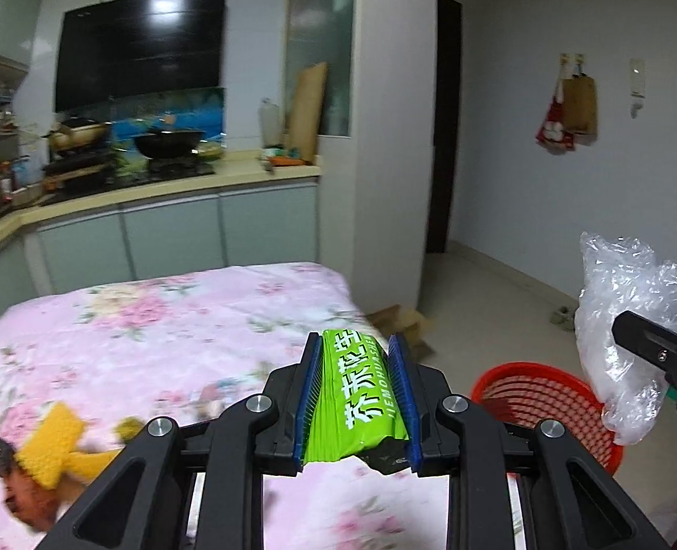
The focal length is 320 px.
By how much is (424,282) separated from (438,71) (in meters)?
1.48

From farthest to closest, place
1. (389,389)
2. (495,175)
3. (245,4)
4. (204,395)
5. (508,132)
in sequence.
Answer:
1. (495,175)
2. (508,132)
3. (245,4)
4. (204,395)
5. (389,389)

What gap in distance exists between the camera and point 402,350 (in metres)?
0.10

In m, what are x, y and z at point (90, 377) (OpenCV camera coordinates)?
(-0.299, 0.125, 0.291)

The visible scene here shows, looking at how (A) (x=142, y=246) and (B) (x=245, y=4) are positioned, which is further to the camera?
(B) (x=245, y=4)

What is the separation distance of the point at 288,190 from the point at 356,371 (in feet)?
3.72

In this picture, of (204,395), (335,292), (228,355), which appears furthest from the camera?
(335,292)

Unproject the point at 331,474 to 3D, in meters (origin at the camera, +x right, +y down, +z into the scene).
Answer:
(-0.008, 0.161, 0.226)

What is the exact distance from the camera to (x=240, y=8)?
1164 mm

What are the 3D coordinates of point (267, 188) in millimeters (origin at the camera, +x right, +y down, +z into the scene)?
(-257, -309, 1120)

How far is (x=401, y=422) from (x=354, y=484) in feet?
0.62

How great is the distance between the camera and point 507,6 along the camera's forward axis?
137.8 cm

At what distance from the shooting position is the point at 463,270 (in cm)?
219.9

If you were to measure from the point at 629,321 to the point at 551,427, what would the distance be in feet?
0.35

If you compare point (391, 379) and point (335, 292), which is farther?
point (335, 292)

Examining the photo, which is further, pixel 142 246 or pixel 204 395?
pixel 142 246

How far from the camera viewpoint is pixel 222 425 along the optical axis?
0.222 ft

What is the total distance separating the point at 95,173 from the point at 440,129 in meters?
2.11

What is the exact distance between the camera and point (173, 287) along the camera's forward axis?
19.22 inches

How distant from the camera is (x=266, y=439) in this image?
0.07m

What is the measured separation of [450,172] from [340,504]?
2413mm

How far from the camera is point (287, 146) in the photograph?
4.392 feet

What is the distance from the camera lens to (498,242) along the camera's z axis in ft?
6.87
